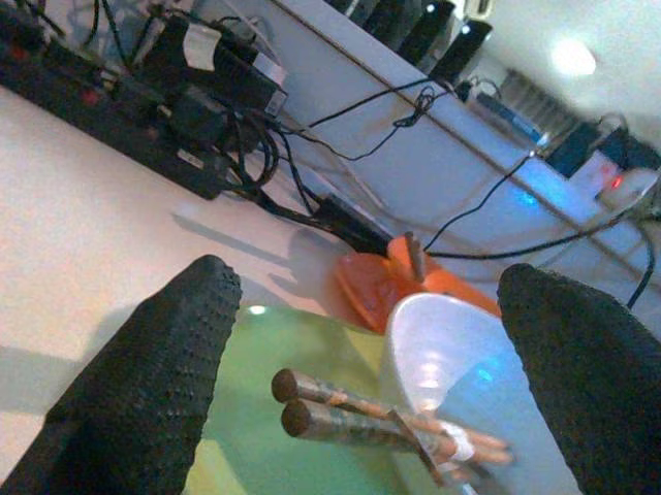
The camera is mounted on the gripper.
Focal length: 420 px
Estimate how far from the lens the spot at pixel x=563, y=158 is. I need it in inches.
Approximately 23.1 inches
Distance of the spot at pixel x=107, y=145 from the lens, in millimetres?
Approximately 347 millimetres
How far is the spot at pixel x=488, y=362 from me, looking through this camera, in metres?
Approximately 0.265 metres
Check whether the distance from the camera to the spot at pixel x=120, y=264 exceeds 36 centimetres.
Nope
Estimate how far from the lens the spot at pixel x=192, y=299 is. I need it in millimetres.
Approximately 77 millimetres
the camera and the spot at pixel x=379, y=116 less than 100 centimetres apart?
Yep
